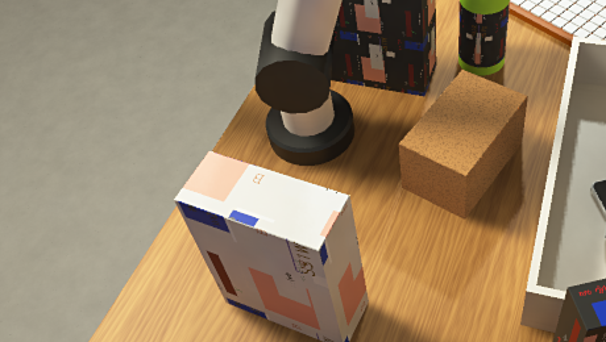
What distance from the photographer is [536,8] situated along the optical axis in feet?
3.364

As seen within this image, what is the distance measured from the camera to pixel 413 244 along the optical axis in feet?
2.732

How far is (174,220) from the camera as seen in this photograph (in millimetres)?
910

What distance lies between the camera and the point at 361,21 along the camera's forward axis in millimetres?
909

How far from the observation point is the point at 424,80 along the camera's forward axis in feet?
3.128

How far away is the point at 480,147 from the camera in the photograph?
0.796 m

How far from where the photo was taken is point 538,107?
0.931 metres

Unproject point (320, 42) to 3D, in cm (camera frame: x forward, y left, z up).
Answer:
(79.9, -2.0, 14.4)

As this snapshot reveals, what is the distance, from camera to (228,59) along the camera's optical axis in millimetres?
2372

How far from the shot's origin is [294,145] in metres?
0.910
